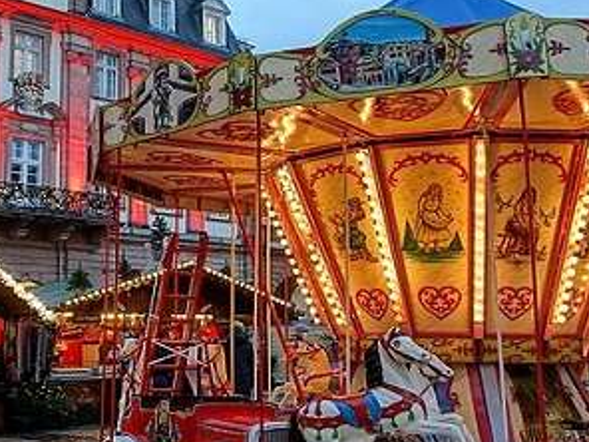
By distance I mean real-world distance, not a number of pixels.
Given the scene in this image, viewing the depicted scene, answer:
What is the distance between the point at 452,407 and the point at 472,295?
1596 millimetres

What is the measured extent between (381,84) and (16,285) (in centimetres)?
1139

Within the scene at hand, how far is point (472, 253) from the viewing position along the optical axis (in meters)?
9.14

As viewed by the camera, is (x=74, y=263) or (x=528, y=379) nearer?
(x=528, y=379)

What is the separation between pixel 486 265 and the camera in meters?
9.12

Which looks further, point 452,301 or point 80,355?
point 80,355

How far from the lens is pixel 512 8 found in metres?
9.87

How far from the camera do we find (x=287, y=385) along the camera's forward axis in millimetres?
10832

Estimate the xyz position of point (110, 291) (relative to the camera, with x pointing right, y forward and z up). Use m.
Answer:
(-3.84, 18.60, -1.49)

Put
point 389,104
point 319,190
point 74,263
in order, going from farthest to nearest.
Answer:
point 74,263 → point 319,190 → point 389,104

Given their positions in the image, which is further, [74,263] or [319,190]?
[74,263]

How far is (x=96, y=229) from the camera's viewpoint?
26.4 m

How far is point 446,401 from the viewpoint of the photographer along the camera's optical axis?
775cm

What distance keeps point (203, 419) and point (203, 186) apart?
218 inches

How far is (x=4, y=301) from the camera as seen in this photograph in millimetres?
16939

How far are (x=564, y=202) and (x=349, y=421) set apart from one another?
3.51 m

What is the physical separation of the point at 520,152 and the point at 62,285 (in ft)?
45.9

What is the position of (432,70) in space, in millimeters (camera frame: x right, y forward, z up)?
(1028, 7079, 1144)

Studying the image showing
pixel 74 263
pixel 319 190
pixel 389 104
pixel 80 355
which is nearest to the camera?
pixel 389 104

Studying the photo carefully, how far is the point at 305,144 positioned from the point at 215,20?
2377 cm

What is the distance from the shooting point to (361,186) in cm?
955

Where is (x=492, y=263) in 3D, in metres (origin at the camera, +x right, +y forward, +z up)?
(1.86, 9.13, -0.40)

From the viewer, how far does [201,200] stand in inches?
554
